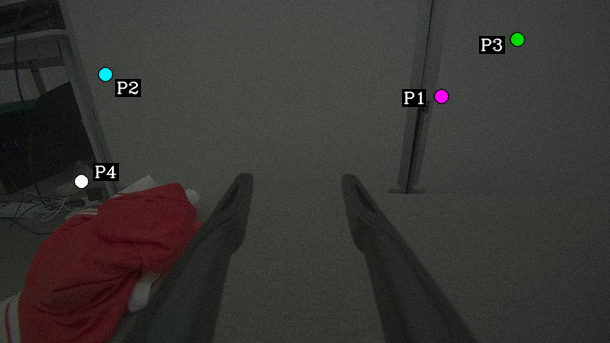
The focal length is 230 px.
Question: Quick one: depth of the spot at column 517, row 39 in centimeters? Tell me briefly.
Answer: Its depth is about 56.6 centimetres.

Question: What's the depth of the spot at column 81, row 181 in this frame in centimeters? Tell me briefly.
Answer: Depth: 125.5 centimetres.

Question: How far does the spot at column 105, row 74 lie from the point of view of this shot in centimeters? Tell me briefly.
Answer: It's roughly 69.9 centimetres from the lens.

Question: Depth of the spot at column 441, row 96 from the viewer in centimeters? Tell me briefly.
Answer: It's 63.7 centimetres away.

